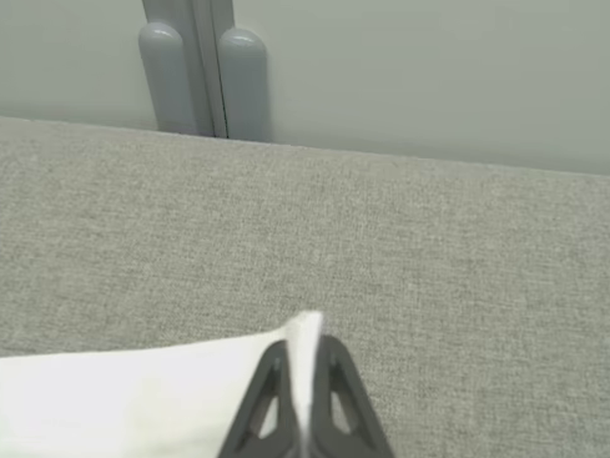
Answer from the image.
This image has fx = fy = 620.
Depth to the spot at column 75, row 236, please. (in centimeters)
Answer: Depth: 21.4 centimeters.
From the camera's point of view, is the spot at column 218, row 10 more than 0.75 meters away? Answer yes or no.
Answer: no
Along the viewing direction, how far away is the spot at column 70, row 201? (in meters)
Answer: About 0.227 meters.
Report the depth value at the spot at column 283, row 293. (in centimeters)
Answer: 19.9 centimeters from the camera.
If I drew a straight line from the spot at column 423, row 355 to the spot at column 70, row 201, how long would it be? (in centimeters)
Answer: About 13.8 centimeters apart.
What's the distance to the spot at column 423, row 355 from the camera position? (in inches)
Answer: Maybe 7.3 inches.
